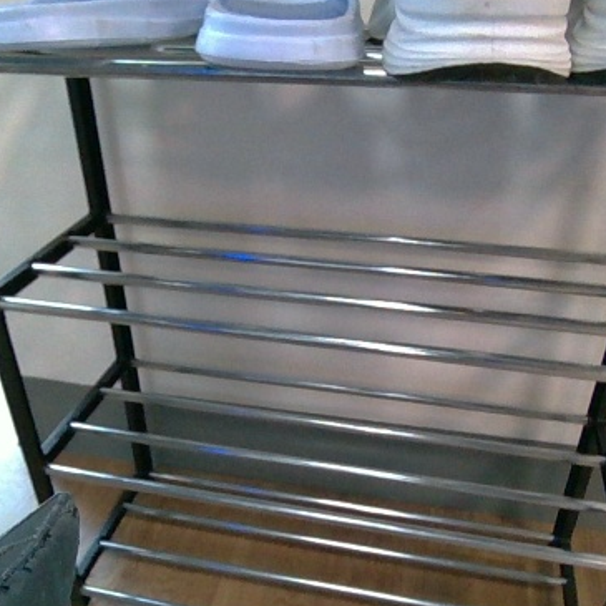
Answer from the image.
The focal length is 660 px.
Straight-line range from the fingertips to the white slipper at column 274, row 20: 321mm.
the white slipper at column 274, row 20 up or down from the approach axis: Up.
